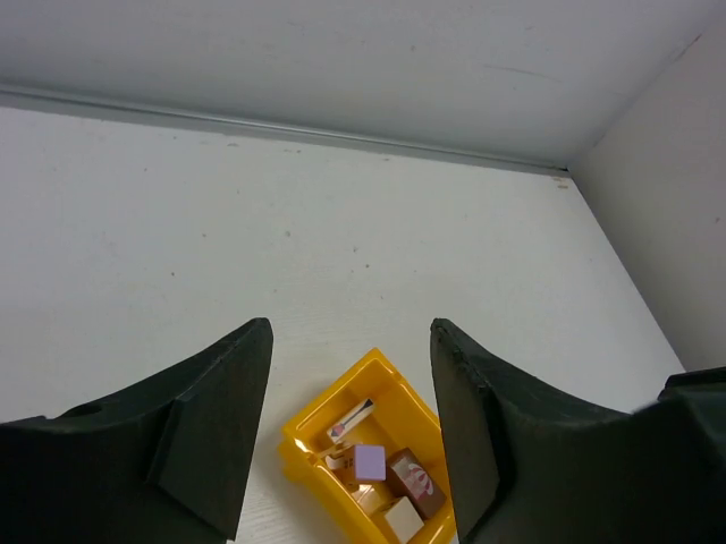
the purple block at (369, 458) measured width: 1.1 inches
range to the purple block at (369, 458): 15.4 inches
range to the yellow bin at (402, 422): 16.6 inches
